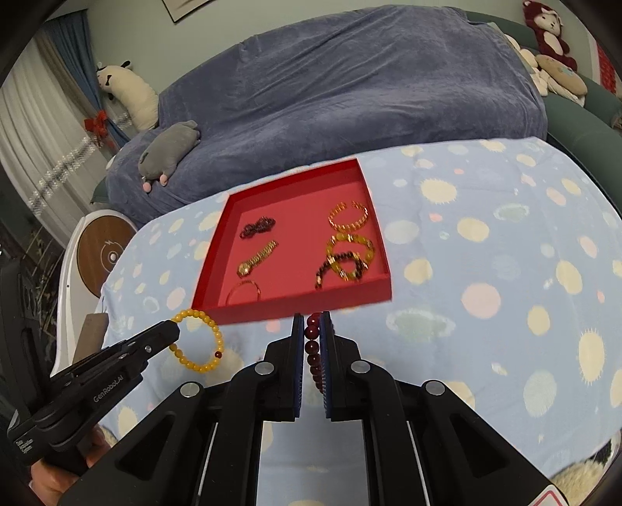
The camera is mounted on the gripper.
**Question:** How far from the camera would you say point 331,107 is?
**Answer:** About 83.6 cm.

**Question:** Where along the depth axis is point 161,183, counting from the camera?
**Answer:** About 98.6 cm.

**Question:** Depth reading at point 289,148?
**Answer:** About 84.4 cm.

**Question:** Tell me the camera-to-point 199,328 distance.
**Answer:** About 31.3 cm.

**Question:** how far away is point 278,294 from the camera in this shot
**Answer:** About 30.8 cm.

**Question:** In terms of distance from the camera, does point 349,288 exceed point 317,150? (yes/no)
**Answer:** No.

